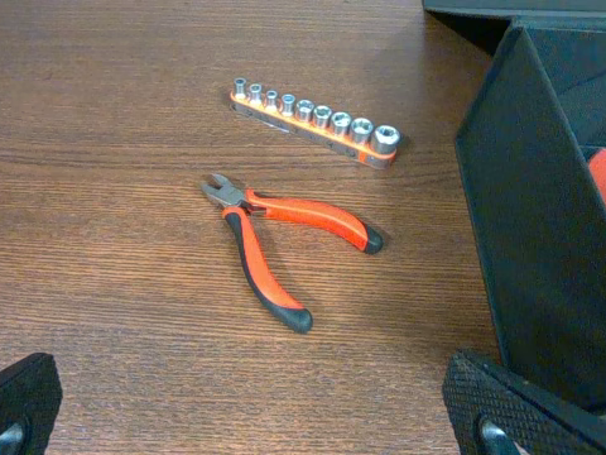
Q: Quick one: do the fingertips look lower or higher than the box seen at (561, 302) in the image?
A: lower
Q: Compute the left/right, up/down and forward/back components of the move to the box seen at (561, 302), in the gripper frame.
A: right 11.9 cm, then down 2.3 cm, then forward 5.8 cm
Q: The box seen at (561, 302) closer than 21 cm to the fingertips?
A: yes
